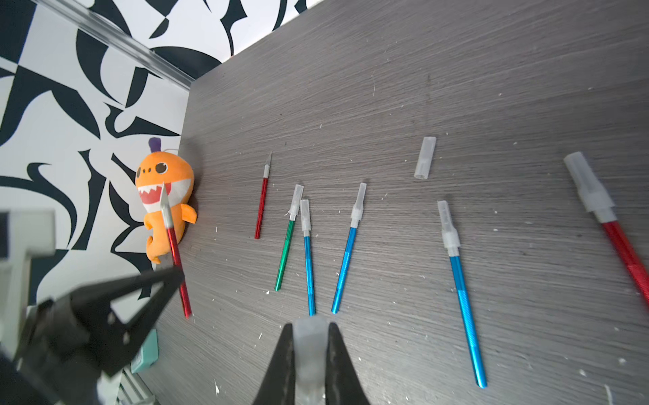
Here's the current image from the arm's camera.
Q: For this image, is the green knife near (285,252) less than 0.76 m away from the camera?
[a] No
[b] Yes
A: b
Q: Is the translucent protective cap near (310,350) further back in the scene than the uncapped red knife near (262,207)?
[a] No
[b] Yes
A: a
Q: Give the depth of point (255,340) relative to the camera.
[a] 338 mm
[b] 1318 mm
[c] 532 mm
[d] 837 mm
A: a
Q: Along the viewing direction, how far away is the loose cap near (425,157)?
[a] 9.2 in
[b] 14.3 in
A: a
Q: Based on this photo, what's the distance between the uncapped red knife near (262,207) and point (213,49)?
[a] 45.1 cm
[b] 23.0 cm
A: a
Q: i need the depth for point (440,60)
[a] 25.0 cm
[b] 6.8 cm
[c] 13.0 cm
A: a
